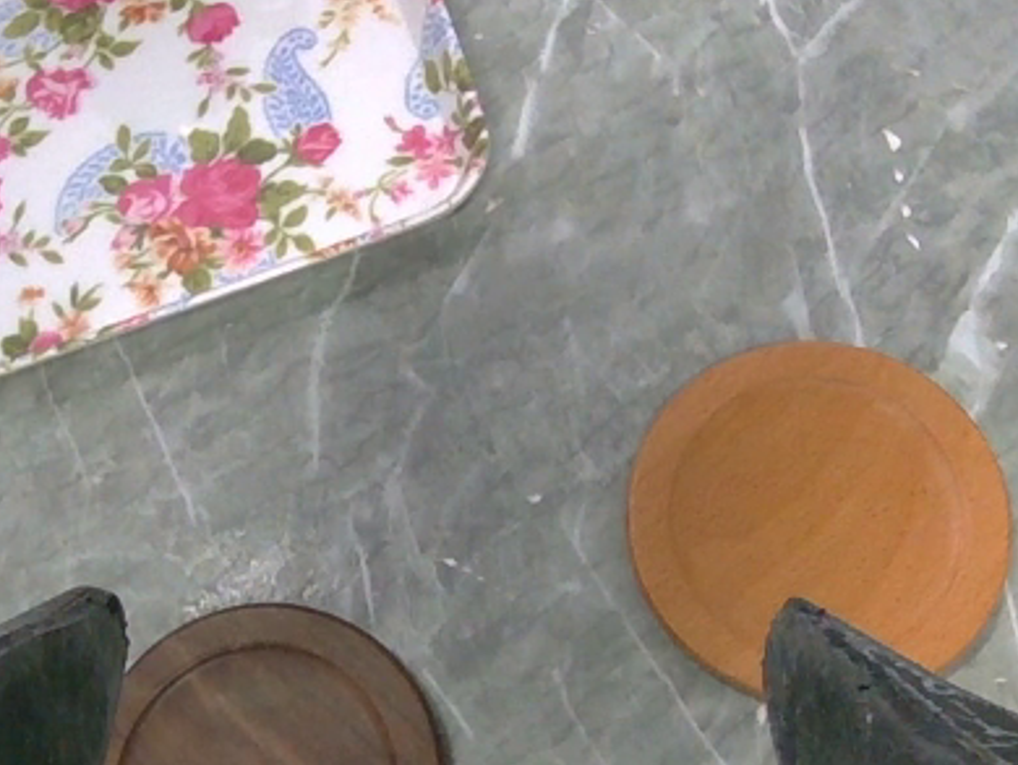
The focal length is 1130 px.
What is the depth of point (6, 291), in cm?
31.8
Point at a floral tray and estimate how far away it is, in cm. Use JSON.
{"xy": [43, 147], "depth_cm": 32.8}
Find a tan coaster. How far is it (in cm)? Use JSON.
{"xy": [820, 492], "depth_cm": 27.2}
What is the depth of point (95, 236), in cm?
31.8
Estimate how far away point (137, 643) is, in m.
0.288
